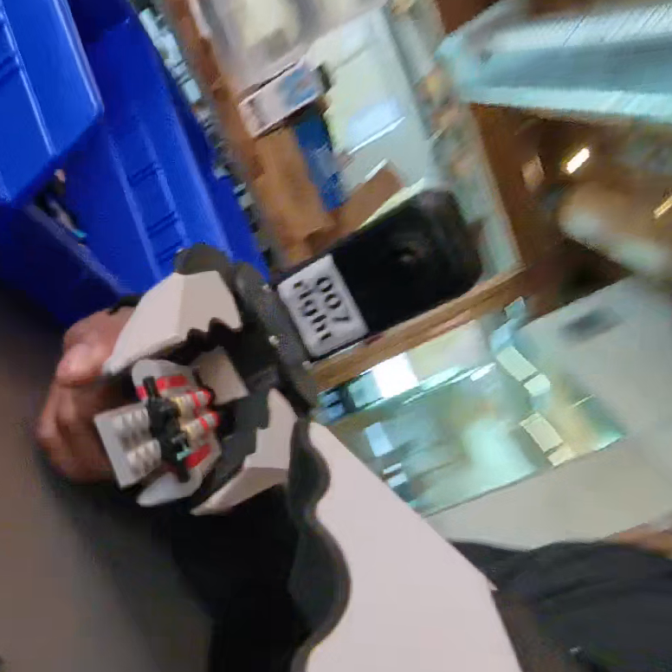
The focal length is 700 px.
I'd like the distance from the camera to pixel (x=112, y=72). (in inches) 22.9 in, roughly.
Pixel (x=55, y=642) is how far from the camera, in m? The camera is 0.254 m from pixel (x=55, y=642).
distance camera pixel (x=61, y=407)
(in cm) Depth: 29.4 cm.
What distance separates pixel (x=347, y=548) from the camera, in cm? Around 9.9 cm.
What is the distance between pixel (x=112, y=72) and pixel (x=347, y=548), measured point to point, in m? Roughly 0.565 m.
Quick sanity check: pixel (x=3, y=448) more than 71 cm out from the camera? no
